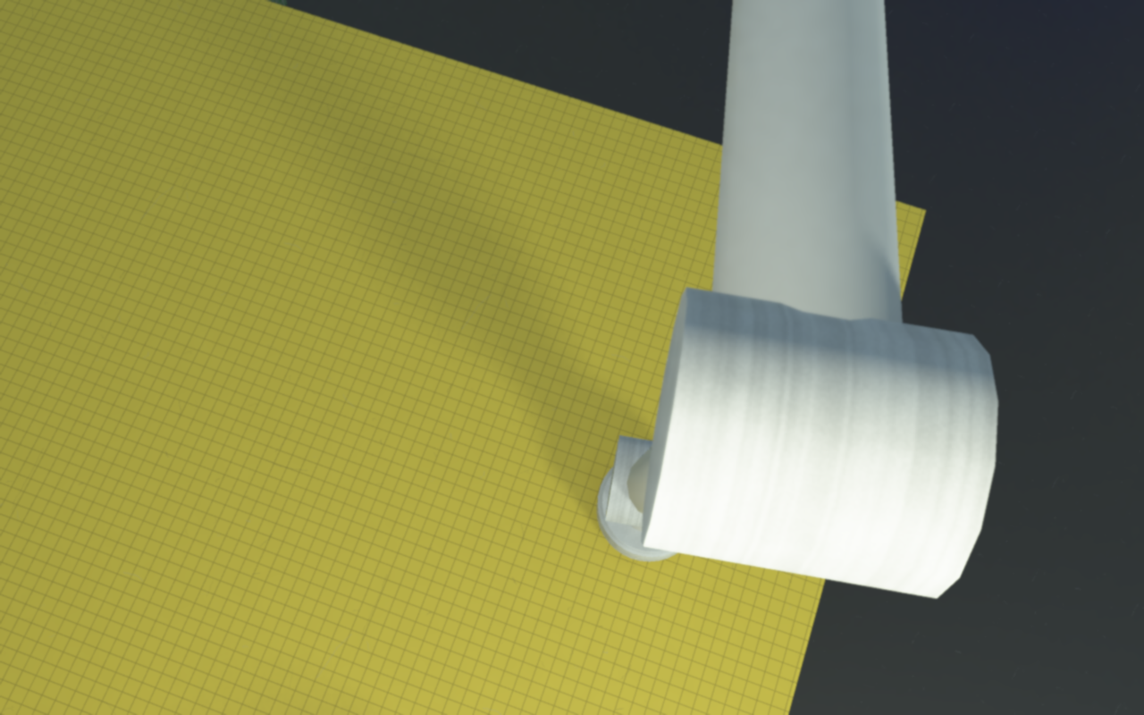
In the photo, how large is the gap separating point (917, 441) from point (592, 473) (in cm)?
71.6

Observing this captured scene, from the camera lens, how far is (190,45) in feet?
3.583

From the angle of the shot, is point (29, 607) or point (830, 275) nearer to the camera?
point (830, 275)

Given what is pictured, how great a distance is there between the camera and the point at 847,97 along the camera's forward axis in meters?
0.320

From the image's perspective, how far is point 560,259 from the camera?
1022 mm

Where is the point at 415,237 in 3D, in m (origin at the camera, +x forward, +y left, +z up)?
(1.027, 0.152, 0.116)

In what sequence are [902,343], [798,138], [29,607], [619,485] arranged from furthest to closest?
[29,607] > [619,485] > [798,138] > [902,343]

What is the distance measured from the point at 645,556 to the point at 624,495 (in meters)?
0.110

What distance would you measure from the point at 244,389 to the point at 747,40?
73.1 centimetres

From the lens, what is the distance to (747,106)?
1.089ft

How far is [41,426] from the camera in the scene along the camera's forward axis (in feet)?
3.147

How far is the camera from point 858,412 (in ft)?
0.817

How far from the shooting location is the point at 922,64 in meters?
1.898

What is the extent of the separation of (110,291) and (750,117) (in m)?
0.835

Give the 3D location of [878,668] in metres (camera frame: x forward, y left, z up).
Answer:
(1.560, -0.450, -0.456)

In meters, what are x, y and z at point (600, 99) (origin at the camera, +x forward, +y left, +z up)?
(1.862, -0.049, 0.452)

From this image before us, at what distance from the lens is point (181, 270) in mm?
1011

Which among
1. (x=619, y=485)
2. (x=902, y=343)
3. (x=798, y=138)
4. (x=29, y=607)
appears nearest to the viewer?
(x=902, y=343)

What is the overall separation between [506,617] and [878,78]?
673 millimetres

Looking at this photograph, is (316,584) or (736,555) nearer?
(736,555)

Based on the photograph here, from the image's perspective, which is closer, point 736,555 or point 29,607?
point 736,555

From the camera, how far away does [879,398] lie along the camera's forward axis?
0.250m

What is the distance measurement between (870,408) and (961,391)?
23 millimetres
